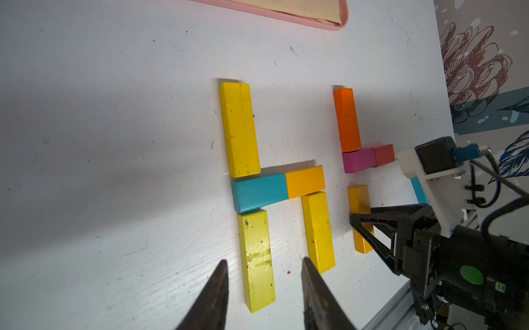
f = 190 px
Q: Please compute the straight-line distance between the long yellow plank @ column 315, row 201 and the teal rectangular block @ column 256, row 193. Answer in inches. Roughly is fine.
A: 3
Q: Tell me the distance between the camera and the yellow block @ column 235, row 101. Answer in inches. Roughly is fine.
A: 7
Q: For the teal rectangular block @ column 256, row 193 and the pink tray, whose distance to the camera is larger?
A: pink tray
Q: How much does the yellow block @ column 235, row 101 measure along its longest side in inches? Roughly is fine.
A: 4
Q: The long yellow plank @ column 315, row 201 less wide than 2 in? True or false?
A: True.
